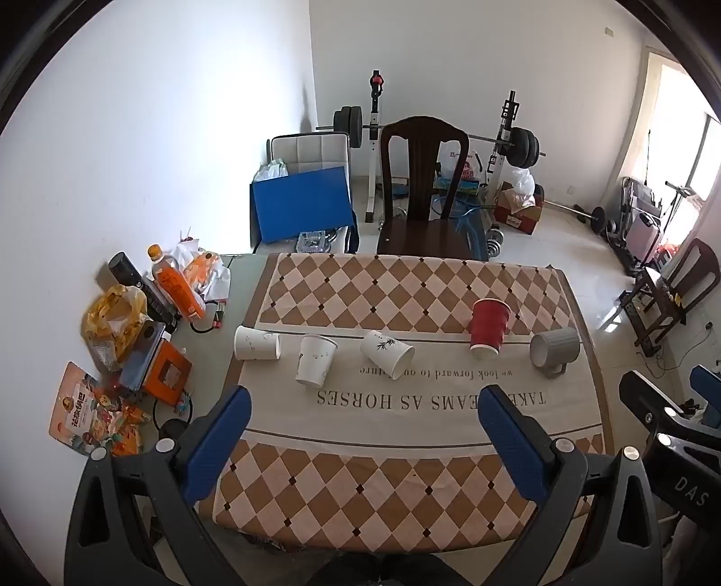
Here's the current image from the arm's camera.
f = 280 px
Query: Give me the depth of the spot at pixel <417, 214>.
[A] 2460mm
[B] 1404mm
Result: [B]
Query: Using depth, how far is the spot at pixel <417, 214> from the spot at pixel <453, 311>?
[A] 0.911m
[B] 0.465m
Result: [A]
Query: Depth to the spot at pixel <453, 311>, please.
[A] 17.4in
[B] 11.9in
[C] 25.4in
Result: [C]
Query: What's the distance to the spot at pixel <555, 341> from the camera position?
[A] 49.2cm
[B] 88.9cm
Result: [A]
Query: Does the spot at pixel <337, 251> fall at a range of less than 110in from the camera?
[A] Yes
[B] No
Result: [A]
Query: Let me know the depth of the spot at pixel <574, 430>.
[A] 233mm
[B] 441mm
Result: [B]
